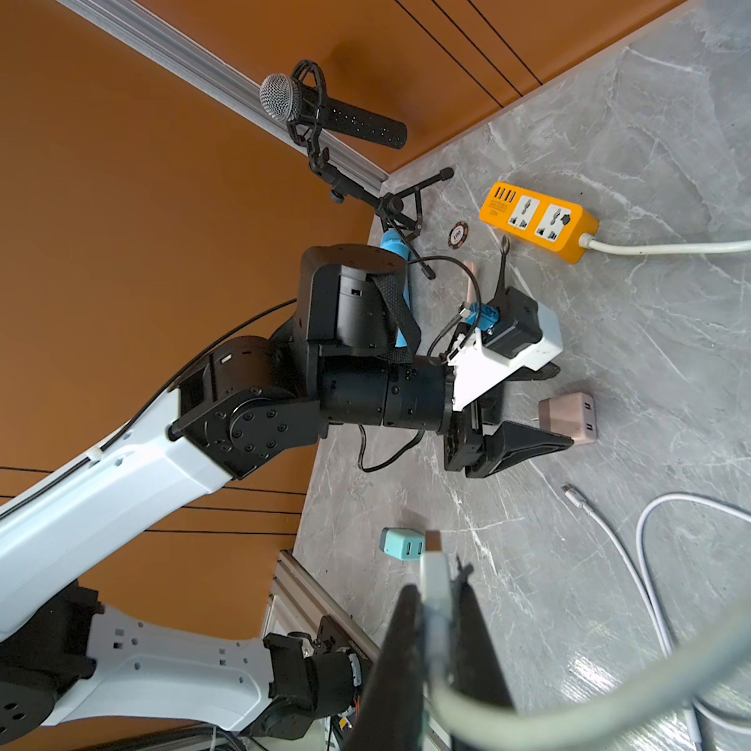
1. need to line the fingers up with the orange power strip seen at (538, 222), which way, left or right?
right
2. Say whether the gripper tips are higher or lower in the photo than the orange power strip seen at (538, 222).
lower
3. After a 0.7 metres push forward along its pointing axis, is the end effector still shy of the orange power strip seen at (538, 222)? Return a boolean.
false
